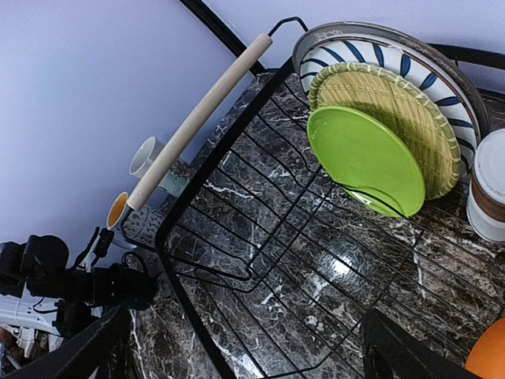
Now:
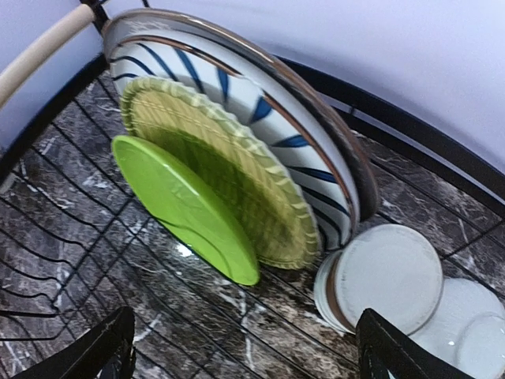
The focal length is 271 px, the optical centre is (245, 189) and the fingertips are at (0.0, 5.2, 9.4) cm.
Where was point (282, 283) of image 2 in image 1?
[442, 219]
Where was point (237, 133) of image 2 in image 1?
[395, 80]
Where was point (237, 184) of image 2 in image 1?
[399, 132]
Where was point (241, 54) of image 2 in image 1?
[383, 36]
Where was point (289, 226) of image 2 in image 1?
[439, 149]
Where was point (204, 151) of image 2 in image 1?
[374, 112]
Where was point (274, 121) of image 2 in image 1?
[413, 72]
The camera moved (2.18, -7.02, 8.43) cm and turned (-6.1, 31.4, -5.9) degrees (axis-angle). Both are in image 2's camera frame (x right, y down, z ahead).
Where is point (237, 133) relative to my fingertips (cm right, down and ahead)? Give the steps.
Same point in image 1: (395, 80)
Lens distortion: too large to triangulate
Depth by eye ≈ 11.1 cm
Right of the camera = (x - centre x) · depth / focal length = (237 - 245) · 11.1 / 271 = -0.3 cm
Down from the camera = (y - centre y) · depth / focal length = (133 - 189) · 11.1 / 271 = -2.3 cm
From the fingertips = (right, down, depth) - fingertips = (-0.3, -2.3, 11.1) - (0.0, 5.2, 9.4) = (-0.3, -7.5, 1.7) cm
Would the fingertips close on that exact spot? no
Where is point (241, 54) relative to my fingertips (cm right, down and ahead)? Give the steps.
Same point in image 1: (383, 36)
Lens distortion: too large to triangulate
Depth by eye ≈ 8.5 cm
Right of the camera ≈ -0.1 cm
Down from the camera ≈ -4.7 cm
From the fingertips = (right, down, depth) - fingertips = (-0.1, -4.7, 8.5) - (0.0, 5.2, 9.4) = (-0.1, -9.9, -0.9) cm
Would the fingertips close on that exact spot? no
